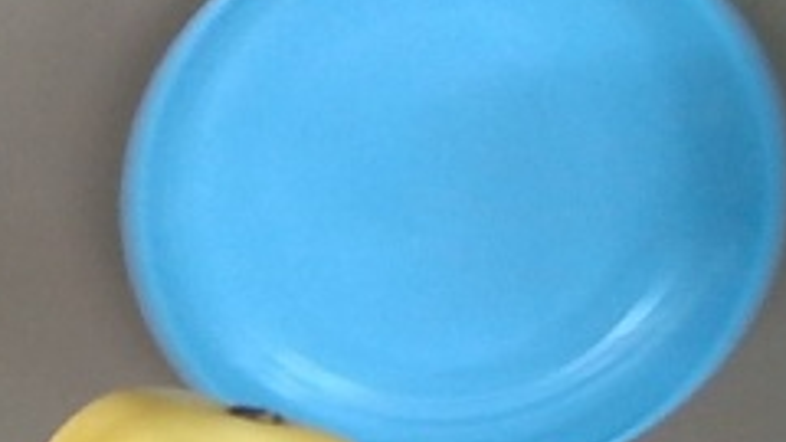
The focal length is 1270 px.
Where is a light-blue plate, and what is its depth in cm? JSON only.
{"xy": [456, 201], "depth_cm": 40.2}
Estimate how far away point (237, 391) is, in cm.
42.3
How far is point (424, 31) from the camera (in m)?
0.379
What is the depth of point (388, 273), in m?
0.412
